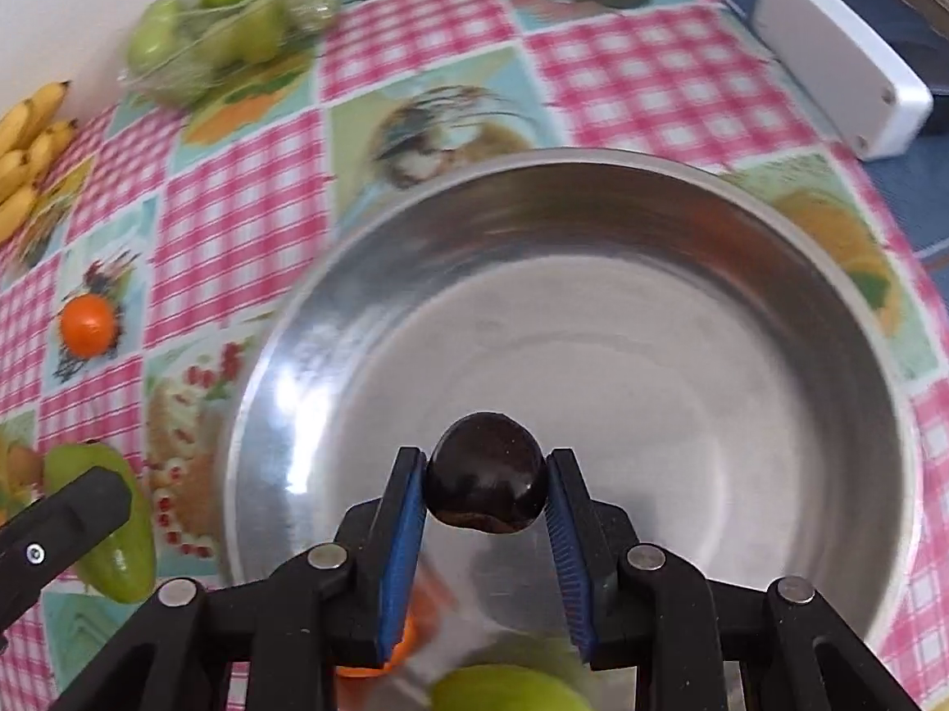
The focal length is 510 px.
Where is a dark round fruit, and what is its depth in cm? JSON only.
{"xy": [488, 473], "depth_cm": 10.9}
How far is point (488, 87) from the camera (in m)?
0.248
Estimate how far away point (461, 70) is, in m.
0.257
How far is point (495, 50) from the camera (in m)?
0.258
